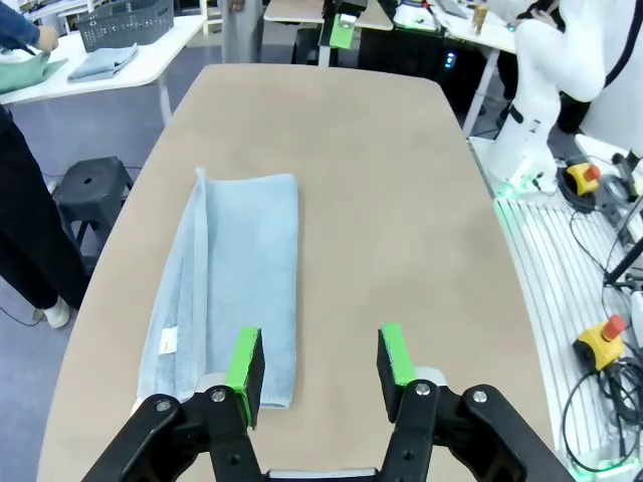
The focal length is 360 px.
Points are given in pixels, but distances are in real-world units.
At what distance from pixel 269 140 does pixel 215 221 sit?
20.9 centimetres

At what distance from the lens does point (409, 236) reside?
1.681ft

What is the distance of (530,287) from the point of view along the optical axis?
2.119ft

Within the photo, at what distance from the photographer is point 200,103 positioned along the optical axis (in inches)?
27.58

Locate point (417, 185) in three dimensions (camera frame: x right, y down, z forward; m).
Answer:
(0.161, -0.103, 0.582)

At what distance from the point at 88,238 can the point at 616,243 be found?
2.068 m

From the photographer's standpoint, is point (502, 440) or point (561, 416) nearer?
point (502, 440)

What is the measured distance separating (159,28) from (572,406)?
4.832 feet

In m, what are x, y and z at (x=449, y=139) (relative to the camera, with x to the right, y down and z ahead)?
(0.261, -0.219, 0.681)

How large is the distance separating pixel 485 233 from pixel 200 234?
1.388 feet

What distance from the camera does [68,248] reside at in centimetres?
99.8

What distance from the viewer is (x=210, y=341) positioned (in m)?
0.390

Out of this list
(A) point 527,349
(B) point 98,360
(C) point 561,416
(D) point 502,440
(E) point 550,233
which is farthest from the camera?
(E) point 550,233

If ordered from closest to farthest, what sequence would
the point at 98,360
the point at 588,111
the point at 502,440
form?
the point at 502,440
the point at 98,360
the point at 588,111

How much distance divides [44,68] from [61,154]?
4.390 feet

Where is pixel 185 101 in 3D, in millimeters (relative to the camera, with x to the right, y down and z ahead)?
(-290, -314, 707)

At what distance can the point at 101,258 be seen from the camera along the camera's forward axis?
0.449 metres

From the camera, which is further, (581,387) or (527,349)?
(581,387)

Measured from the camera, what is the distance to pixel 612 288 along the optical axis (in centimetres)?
66.1

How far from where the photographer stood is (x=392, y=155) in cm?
62.7

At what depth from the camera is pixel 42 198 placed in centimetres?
81.9

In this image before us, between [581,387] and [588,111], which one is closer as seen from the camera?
[581,387]

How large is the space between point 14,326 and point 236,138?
1.477 meters
